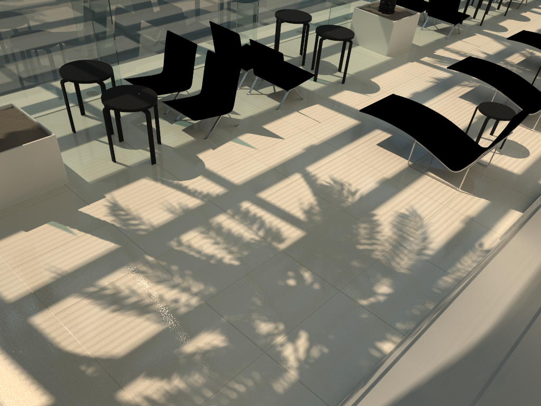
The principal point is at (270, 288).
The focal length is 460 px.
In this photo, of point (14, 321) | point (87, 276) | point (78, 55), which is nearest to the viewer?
point (14, 321)

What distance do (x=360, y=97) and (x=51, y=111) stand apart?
5021 mm

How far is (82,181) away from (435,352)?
5812 millimetres

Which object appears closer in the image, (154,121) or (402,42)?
(154,121)

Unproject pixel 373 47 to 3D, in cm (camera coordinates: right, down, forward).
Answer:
(214, -502, 961)

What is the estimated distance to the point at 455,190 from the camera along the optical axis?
20.7ft

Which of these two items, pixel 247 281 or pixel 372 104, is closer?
pixel 247 281

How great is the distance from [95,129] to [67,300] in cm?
326

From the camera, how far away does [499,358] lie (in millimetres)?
335

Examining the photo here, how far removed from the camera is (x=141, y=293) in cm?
456

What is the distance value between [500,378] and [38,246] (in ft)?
17.4

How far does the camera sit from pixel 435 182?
6399mm

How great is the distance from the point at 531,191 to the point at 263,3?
5891mm

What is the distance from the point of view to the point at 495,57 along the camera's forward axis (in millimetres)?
10012

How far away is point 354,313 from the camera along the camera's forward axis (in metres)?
4.61

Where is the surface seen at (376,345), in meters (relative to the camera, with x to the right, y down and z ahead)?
(1.01, 0.54, 4.36)

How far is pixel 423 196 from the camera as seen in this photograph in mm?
6125

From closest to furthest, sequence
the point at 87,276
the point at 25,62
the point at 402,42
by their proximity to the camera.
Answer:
the point at 87,276
the point at 25,62
the point at 402,42

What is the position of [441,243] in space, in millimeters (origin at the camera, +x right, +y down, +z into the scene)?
(2043, -540, 5490)

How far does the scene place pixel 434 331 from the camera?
4.02ft

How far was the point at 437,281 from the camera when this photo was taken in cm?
503

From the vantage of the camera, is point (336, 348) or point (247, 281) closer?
point (336, 348)

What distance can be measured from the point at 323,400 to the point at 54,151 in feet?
13.5
